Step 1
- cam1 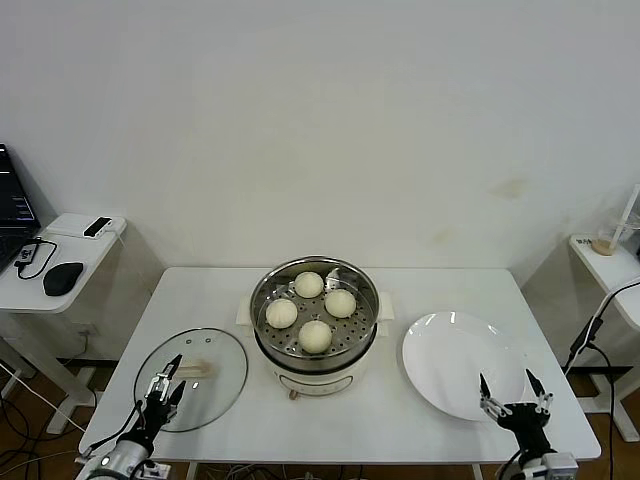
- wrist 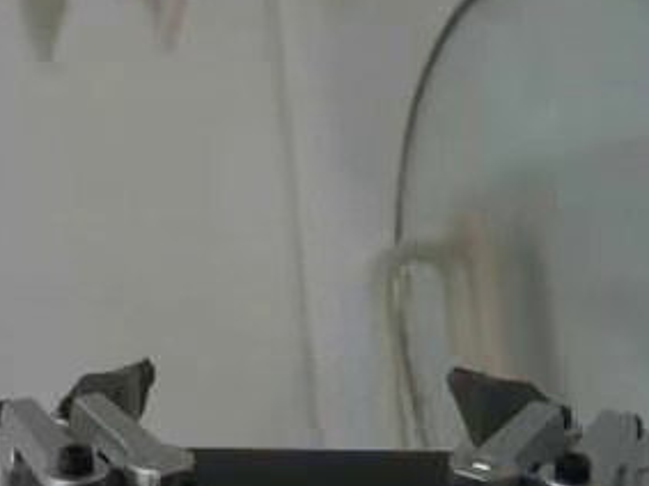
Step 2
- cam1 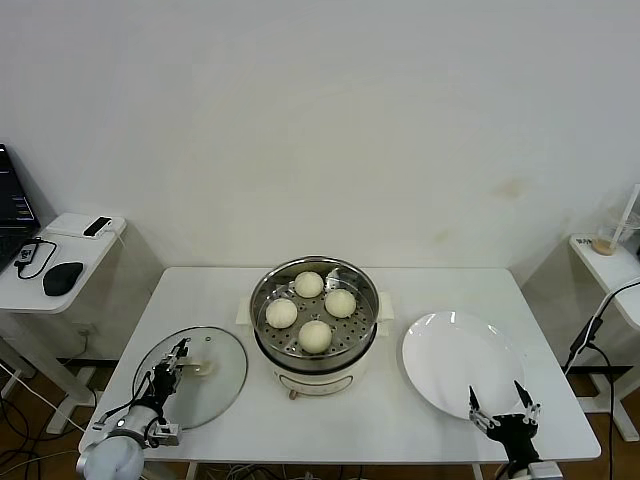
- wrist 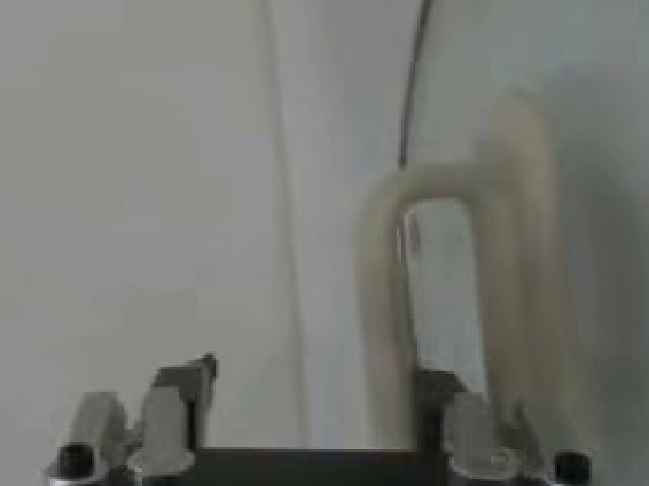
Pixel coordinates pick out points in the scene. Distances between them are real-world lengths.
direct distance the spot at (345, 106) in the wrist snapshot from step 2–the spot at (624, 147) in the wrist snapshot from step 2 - 22.4 centimetres.
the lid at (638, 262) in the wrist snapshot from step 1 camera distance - 24.9 centimetres.
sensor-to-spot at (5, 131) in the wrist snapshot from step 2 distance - 52.0 centimetres.
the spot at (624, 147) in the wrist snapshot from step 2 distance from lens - 19.6 centimetres.
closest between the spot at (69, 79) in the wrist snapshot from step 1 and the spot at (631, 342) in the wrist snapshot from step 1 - The spot at (631, 342) in the wrist snapshot from step 1.
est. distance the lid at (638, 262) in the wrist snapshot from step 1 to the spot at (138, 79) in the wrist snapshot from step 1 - 48.6 centimetres.
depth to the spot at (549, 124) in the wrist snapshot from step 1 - 28.4 centimetres.
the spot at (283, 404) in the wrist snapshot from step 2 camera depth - 57.5 centimetres.
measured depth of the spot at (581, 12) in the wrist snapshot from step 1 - 25.5 centimetres.
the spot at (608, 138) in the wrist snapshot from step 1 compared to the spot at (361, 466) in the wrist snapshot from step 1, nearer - The spot at (361, 466) in the wrist snapshot from step 1.
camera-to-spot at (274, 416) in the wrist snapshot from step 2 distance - 57.4 centimetres.
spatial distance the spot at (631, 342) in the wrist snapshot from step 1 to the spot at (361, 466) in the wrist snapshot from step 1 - 12.7 centimetres.
